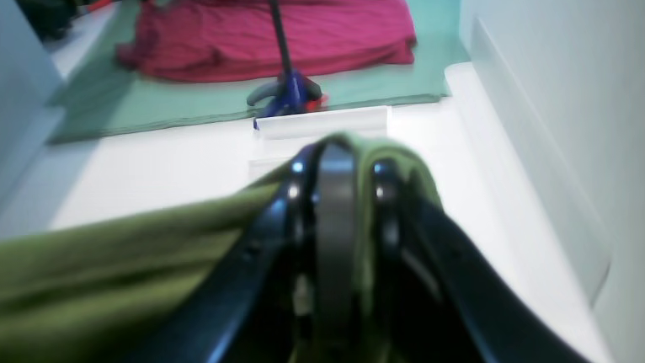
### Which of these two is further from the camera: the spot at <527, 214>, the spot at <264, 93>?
The spot at <264, 93> is more distant.

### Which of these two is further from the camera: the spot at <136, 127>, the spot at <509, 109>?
The spot at <136, 127> is more distant.

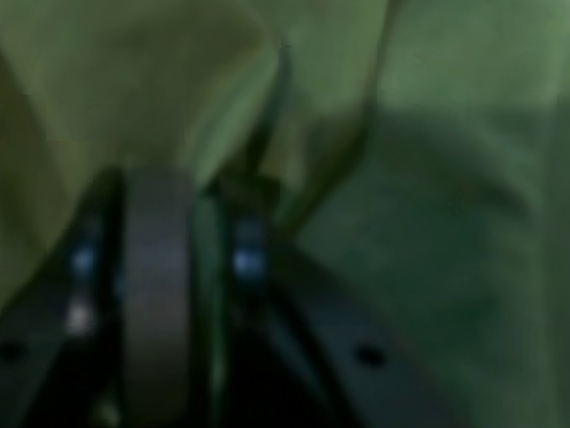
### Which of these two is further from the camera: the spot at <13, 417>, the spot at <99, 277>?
The spot at <99, 277> is more distant.

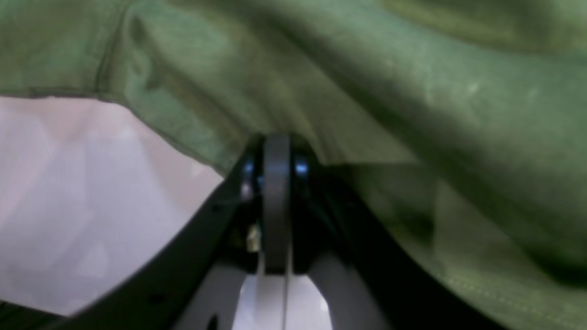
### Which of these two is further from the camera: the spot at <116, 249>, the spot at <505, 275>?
The spot at <116, 249> is more distant.

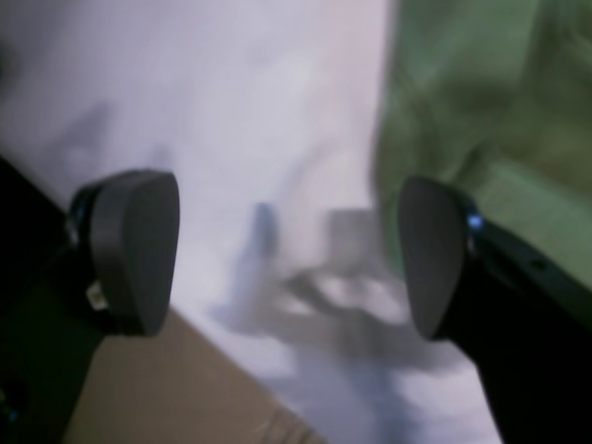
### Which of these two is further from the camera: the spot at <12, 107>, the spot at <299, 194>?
The spot at <12, 107> is more distant.

